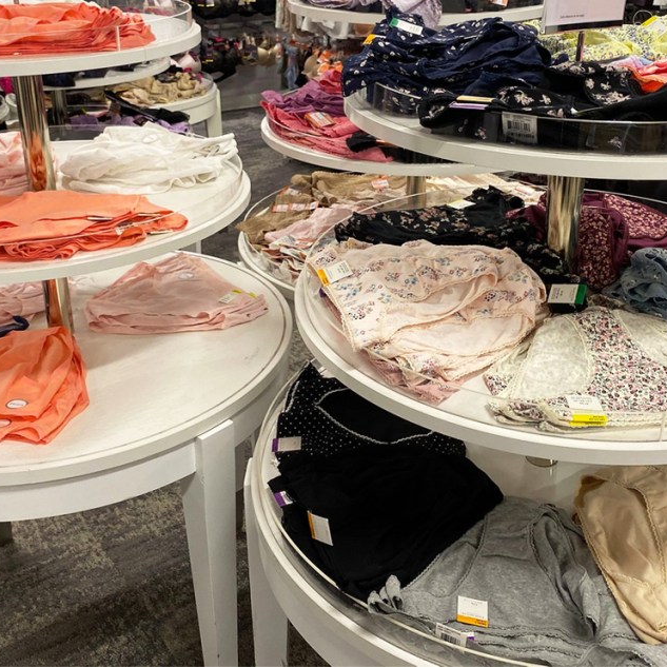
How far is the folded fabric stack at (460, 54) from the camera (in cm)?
157.3
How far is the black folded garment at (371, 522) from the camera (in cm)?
137.1
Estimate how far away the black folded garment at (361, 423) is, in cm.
158.9
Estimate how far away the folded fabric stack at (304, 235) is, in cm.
240.8
